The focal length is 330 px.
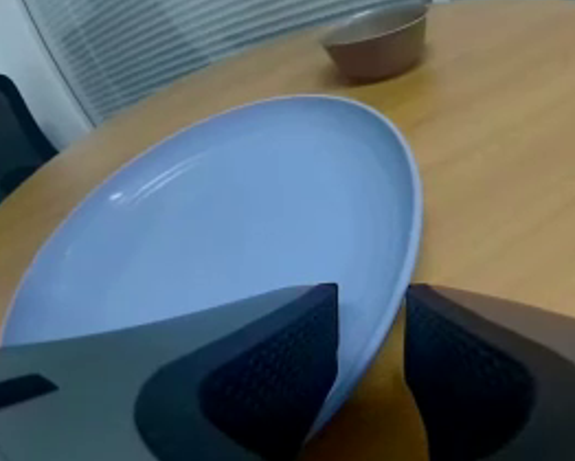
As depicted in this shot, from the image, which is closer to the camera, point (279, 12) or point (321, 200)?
point (321, 200)

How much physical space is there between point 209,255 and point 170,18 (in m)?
0.700

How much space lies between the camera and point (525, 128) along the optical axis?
13.9 centimetres

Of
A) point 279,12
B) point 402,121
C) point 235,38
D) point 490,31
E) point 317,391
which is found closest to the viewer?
point 317,391

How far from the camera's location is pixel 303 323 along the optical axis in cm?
9.5

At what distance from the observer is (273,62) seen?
0.411 m

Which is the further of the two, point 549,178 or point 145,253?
point 145,253

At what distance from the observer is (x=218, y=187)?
0.208 metres

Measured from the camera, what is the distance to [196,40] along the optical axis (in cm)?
67.2

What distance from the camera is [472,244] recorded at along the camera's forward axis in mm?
119

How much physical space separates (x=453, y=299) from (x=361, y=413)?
0.160ft

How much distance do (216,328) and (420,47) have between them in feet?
0.896

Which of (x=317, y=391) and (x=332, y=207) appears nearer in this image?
(x=317, y=391)

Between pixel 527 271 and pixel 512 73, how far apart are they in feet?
0.508

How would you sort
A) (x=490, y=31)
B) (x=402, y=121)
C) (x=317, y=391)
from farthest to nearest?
1. (x=490, y=31)
2. (x=402, y=121)
3. (x=317, y=391)

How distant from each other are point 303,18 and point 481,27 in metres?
0.421

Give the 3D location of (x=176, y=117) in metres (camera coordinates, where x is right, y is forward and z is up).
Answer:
(-0.139, 0.393, 0.129)

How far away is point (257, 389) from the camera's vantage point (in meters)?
0.082

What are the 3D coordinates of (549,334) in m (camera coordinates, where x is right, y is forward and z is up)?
(0.057, 0.064, -0.028)

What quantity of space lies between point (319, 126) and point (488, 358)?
15.5 cm

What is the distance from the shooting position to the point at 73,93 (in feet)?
3.082

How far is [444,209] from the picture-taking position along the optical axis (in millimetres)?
136

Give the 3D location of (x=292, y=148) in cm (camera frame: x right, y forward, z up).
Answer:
(0.2, 19.3, 4.7)
